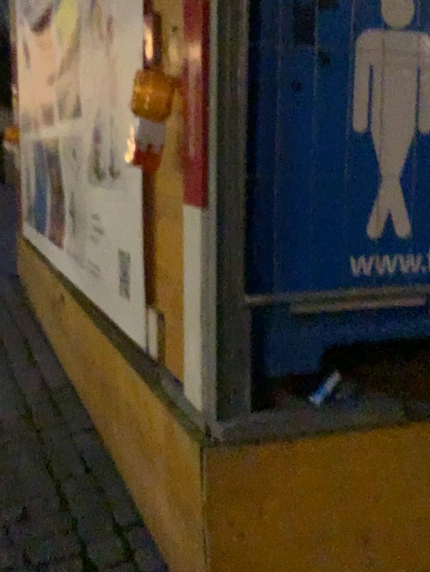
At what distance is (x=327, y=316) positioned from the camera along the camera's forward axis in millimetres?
1996

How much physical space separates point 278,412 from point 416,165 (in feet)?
2.43

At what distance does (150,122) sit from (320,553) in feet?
3.79

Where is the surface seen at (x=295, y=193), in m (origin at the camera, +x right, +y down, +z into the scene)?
(0.20, -0.23, 1.87)

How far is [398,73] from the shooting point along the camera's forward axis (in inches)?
75.6

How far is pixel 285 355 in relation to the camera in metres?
1.99

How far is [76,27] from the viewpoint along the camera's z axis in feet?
10.5

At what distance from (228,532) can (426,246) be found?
90 cm

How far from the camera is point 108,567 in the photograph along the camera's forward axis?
7.17 feet

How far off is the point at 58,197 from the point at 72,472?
5.29ft

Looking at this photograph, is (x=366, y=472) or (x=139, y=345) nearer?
(x=366, y=472)

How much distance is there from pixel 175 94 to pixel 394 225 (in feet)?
2.20

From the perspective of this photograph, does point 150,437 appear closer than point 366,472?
No

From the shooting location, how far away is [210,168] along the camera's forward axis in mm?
1735

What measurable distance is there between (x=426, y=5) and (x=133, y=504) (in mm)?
1748

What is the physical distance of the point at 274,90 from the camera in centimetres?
180

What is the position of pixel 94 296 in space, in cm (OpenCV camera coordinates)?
(-48, 4, 301)

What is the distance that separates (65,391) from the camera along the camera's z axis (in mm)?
3554

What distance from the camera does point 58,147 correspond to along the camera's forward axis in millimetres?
3814

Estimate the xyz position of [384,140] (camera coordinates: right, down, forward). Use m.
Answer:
(0.44, -0.38, 1.94)
